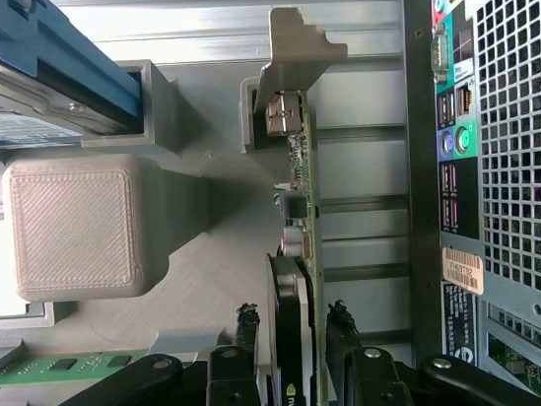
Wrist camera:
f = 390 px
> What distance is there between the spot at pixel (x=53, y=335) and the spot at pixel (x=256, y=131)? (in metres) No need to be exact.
Around 0.16 metres, point to point.
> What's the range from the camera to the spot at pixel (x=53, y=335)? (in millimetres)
It's 215 millimetres away.
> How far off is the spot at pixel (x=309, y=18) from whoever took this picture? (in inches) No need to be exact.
Depth: 9 inches.
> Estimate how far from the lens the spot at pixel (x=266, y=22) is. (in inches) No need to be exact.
Around 9 inches.
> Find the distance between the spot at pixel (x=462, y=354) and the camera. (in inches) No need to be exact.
Estimated at 8 inches.
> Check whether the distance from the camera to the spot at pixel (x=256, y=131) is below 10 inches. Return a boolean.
True
